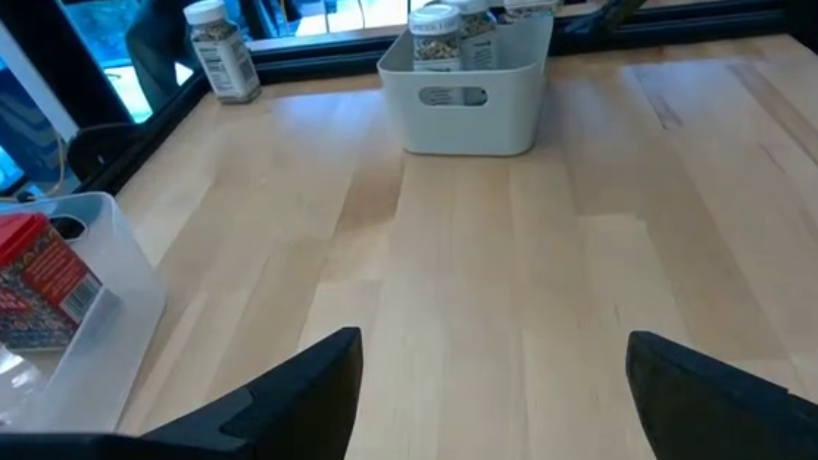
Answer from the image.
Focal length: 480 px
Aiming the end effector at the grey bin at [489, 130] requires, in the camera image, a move up.
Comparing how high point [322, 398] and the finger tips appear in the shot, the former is lower.
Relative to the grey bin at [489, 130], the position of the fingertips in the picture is lower.
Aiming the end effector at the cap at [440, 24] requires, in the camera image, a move up.
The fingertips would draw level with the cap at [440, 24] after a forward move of 0.330 meters.
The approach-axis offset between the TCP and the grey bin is 0.321 meters.
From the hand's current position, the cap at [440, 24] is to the left.
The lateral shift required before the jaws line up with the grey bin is 0.030 meters right.
